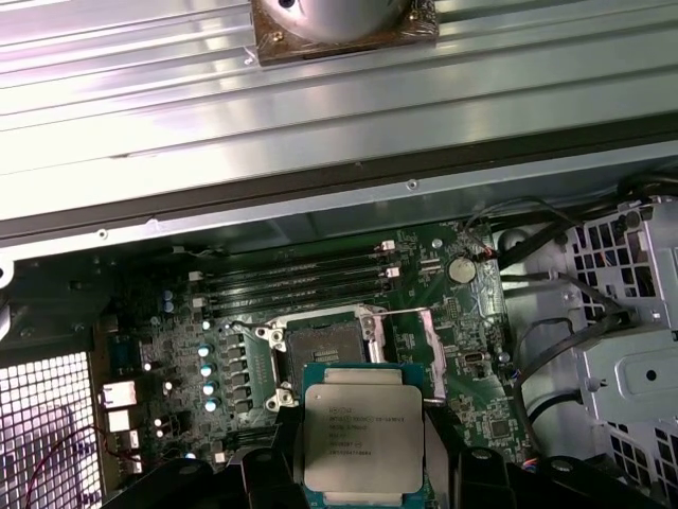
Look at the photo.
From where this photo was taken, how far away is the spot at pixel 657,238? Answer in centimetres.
approximately 24.6 centimetres

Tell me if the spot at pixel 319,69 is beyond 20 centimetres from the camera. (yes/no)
yes

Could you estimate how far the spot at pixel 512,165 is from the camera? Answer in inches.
approximately 7.2 inches

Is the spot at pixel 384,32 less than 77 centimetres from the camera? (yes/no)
yes

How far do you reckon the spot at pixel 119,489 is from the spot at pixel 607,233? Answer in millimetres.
approximately 386 millimetres

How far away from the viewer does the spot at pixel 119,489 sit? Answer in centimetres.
approximately 29.5 centimetres

